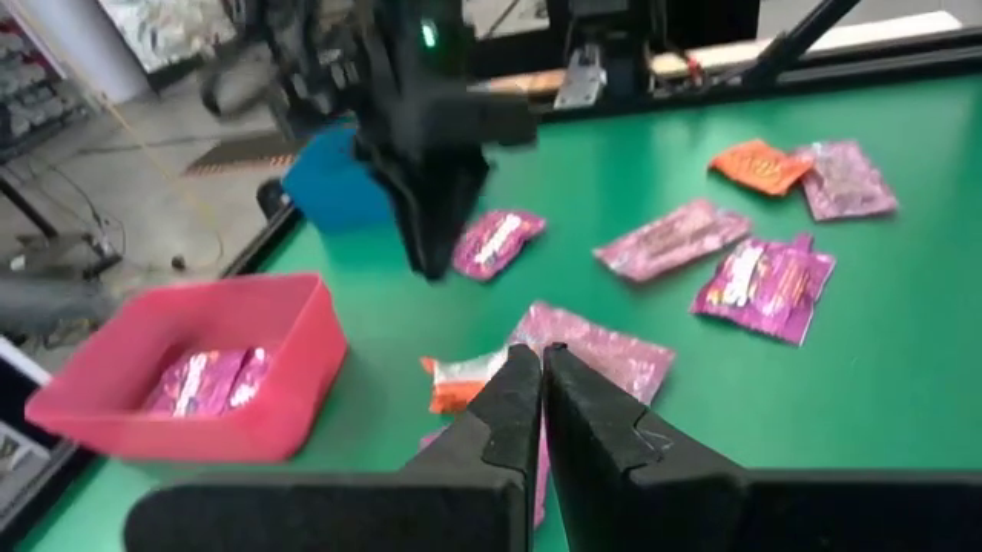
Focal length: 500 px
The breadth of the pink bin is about 19.4cm.
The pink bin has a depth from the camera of 40.1cm.
